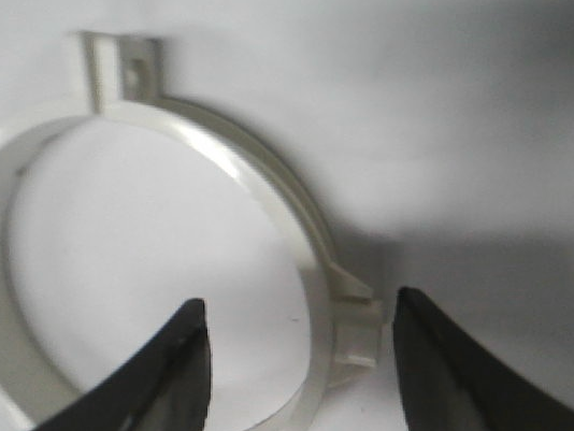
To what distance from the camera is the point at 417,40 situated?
0.136 m

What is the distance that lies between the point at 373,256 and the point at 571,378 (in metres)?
0.062

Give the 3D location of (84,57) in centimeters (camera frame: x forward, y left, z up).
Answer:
(14.1, 5.4, 4.2)

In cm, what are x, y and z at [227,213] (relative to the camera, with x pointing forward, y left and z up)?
(16.4, 1.8, 0.1)

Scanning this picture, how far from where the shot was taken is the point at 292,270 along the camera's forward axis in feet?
0.531

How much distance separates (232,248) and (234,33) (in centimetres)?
6.5

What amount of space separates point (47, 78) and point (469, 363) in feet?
0.498

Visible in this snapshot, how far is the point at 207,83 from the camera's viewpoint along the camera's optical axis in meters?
0.155

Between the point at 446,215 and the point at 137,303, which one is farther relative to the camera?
the point at 137,303

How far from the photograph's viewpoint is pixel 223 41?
15.0 cm

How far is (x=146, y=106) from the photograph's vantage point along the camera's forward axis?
0.141m

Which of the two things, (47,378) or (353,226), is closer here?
(353,226)

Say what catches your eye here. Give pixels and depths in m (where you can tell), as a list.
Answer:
- band (263,171)
- small outer lug (354,321): 0.146 m

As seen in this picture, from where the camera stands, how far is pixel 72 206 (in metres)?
0.179

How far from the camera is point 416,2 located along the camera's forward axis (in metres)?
0.134

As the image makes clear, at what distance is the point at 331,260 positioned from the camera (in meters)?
0.149

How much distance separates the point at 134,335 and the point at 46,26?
0.104m
